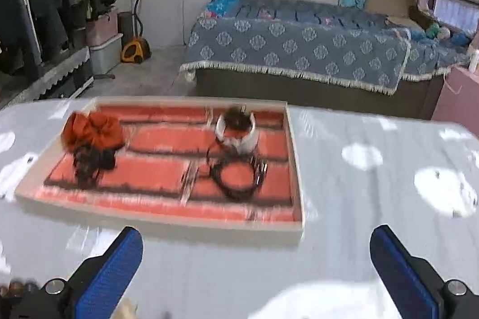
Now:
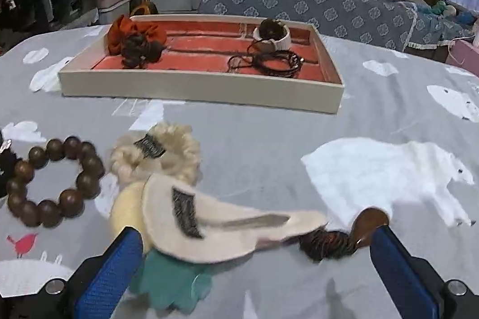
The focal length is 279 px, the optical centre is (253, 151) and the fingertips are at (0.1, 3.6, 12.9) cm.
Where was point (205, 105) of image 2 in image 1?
[154, 243]
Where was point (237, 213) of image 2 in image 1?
out of view
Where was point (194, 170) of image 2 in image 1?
out of view
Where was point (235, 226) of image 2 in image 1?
out of view
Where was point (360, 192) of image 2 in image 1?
out of view
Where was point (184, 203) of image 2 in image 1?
out of view
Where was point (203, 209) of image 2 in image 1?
out of view
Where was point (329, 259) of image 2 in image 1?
out of view
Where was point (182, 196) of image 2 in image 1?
out of view
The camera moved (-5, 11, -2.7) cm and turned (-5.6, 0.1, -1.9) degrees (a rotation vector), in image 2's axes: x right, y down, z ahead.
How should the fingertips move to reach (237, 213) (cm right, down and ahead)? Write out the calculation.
In image 1: out of view, so can't triangulate
Depth by eye: about 17.3 cm
Right of the camera = (x - centre x) * depth / focal length = (237 - 253) * 17.3 / 279 = -1.0 cm
Down from the camera = (y - centre y) * depth / focal length = (213 - 151) * 17.3 / 279 = 3.8 cm
Offset = (right, down, depth) - fingertips = (-1.0, 3.8, 17.3) - (0.1, 3.6, 12.9) = (-1.1, 0.2, 4.4) cm
If I closed now, would that point be between the fingertips? no
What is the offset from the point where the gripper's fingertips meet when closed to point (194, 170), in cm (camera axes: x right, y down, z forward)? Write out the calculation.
In image 1: out of view, so can't triangulate
Depth by eye: about 19.5 cm
Right of the camera = (x - centre x) * depth / focal length = (194 - 253) * 19.5 / 279 = -4.1 cm
Down from the camera = (y - centre y) * depth / focal length = (170 - 151) * 19.5 / 279 = 1.3 cm
Offset = (right, down, depth) - fingertips = (-4.1, 1.3, 19.5) - (0.1, 3.6, 12.9) = (-4.2, -2.3, 6.6) cm
If I closed now, would that point be between the fingertips? no
